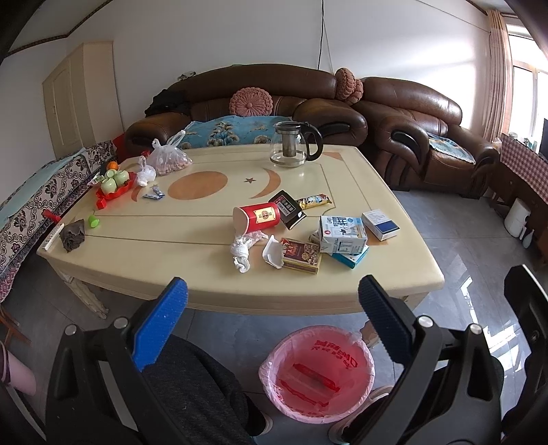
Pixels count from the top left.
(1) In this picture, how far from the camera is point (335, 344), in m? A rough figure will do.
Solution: Close to 0.50m.
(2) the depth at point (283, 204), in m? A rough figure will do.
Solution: I'd estimate 0.50m.
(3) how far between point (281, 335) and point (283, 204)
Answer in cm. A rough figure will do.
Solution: Approximately 52cm.
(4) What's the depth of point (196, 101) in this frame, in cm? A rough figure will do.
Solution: Maybe 172cm.
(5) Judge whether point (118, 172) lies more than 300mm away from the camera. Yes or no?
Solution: Yes
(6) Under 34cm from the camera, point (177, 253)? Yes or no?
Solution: No
